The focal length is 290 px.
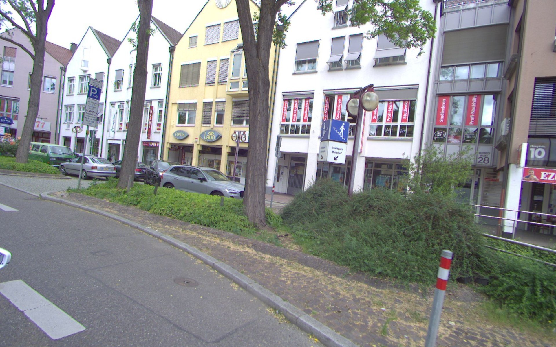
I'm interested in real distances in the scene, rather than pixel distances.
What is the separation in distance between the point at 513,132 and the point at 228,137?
17.4 meters

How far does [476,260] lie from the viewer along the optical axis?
14.6 ft

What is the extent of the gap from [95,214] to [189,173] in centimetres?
555

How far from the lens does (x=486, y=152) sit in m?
15.1

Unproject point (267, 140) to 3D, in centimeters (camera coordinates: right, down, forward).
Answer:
(-31, -100, 737)

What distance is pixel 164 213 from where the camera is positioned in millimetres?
7138

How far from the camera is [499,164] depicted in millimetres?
14511

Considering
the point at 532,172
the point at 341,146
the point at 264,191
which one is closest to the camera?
the point at 264,191

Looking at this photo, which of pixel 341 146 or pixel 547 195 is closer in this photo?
pixel 341 146

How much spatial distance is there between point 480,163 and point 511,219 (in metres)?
4.59

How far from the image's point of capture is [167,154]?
1038 inches

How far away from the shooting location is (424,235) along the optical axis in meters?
4.72

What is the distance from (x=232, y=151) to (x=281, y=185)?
4825 millimetres

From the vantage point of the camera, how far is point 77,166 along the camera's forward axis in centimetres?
1807

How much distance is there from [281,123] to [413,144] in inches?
346

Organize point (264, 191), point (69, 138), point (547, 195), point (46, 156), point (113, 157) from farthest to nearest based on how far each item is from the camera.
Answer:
point (69, 138)
point (113, 157)
point (46, 156)
point (547, 195)
point (264, 191)

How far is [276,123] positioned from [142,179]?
10300 millimetres

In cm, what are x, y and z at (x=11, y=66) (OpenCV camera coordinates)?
(-3601, -1483, 3845)

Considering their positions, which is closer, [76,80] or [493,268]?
[493,268]

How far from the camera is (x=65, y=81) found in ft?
120

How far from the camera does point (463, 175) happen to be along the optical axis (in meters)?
10.7

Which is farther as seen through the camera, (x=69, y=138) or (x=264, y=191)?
(x=69, y=138)

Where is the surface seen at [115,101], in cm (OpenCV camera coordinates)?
(-1765, -828, 3071)
